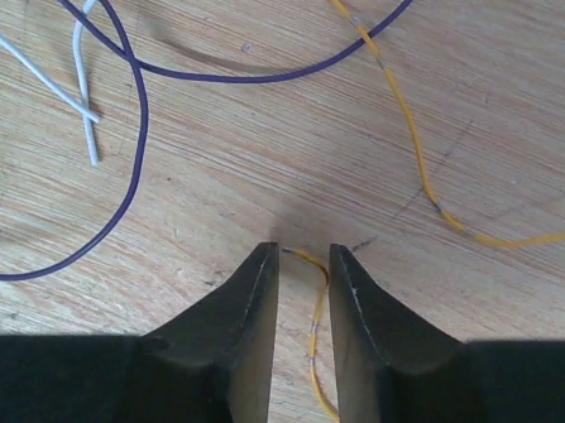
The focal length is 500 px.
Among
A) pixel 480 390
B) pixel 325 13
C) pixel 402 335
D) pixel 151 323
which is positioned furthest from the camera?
pixel 151 323

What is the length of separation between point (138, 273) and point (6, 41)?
7.4 cm

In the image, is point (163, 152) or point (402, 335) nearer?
point (402, 335)

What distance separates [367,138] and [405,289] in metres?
0.051

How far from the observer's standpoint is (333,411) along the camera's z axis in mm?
169

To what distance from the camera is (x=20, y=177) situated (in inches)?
5.86

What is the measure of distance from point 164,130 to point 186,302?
54 millimetres

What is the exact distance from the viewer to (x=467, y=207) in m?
0.151

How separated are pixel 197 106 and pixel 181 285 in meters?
0.055

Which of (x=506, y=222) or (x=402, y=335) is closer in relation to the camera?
(x=402, y=335)

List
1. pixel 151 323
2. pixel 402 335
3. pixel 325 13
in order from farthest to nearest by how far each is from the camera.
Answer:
pixel 151 323
pixel 325 13
pixel 402 335

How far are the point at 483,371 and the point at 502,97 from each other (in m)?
0.130

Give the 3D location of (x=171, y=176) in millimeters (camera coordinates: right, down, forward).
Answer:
(-33, -11, 149)

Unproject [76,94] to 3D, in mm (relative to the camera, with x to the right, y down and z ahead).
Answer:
(-58, -33, 143)

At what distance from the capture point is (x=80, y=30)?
138 mm

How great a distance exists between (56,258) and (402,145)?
0.361ft

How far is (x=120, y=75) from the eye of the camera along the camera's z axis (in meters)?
0.142

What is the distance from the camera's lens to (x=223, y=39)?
0.457 feet

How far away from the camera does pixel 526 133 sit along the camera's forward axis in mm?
145

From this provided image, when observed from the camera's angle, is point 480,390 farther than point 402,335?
No

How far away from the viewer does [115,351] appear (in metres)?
0.034

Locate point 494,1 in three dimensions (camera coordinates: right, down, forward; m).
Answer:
(0.061, -0.060, 0.136)

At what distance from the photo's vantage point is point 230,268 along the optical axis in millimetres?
156
